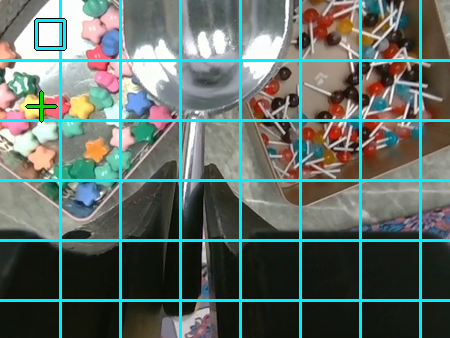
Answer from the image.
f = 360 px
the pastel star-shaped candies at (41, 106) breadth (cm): 2.2
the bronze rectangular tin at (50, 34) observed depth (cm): 33.5
